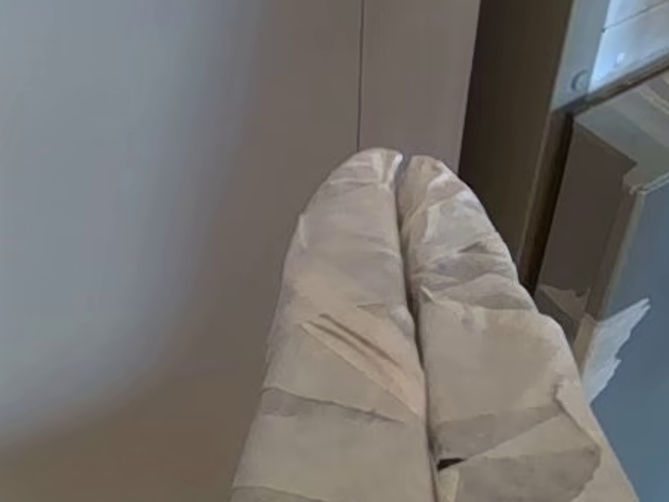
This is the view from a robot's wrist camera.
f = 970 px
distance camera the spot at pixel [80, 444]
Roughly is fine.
0.42 m
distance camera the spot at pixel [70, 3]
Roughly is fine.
0.29 m
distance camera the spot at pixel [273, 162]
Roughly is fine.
0.39 m
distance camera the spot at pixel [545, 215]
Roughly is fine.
0.51 m
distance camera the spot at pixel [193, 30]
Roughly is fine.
0.32 m
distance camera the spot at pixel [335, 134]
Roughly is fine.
0.40 m
